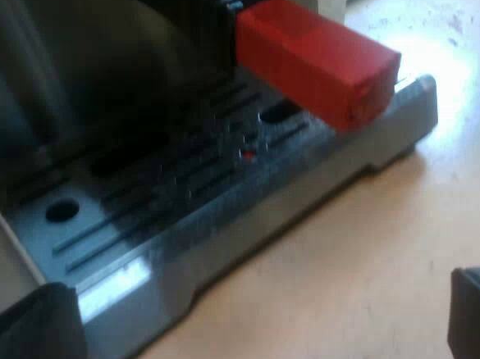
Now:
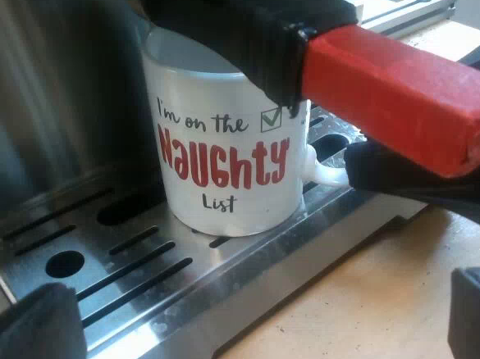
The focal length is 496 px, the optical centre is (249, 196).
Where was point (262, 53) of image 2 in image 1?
[203, 24]
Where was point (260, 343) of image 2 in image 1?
[241, 278]
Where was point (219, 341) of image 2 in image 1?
[201, 276]
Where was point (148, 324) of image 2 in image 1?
[136, 260]
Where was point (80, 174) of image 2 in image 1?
[76, 128]
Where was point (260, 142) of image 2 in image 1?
moved
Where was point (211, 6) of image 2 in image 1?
out of view
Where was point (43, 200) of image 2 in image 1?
[46, 150]
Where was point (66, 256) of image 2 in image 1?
[65, 203]
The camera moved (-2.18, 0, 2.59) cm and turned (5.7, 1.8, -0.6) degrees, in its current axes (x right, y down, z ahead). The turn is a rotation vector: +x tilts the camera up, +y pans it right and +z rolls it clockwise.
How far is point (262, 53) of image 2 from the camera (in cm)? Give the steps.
In image 1: (203, 24)
Lens distortion: small
With the camera's turn undone = (203, 24) rotated by (-5.7, -1.8, 0.6) degrees = (190, 77)
Parallax in x = 190 − 262 = -72 px
Pixels from centre = 190 − 249 = -59 px
Depth = (focal length × move right − pixels from centre × move ahead) / parallax = (496 × (-2.18) − (-59) × 2.59) / (-72) = (-1081.28 − (-152.81)) / (-72) = -928.47 / (-72) = 12.9 cm
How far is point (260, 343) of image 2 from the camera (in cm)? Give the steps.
In image 1: (241, 278)
Lens distortion: small
With the camera's turn undone = (241, 278) rotated by (-5.7, -1.8, 0.6) degrees = (224, 330)
Parallax in x = 224 − 260 = -36 px
Pixels from centre = 224 − 249 = -25 px
Depth = (focal length × move right − pixels from centre × move ahead) / parallax = (496 × (-2.18) − (-25) × 2.59) / (-36) = (-1081.28 − (-64.75)) / (-36) = -1016.53 / (-36) = 28.2 cm
